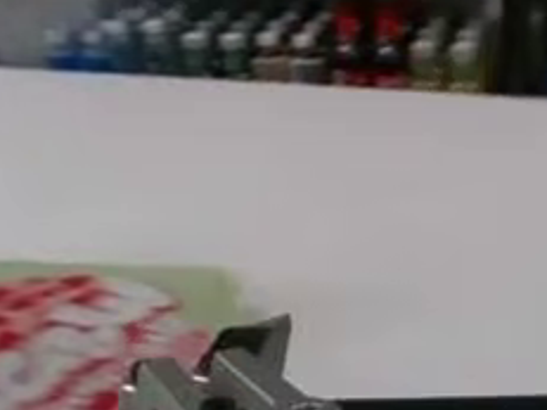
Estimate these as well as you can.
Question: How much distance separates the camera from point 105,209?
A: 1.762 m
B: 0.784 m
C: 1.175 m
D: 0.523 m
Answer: D

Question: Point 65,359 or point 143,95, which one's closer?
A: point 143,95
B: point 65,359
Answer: B

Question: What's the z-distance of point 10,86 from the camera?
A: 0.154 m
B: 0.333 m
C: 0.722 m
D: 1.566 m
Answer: C

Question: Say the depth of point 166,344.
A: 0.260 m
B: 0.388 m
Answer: B

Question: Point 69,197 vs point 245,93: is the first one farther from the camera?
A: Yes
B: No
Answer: B

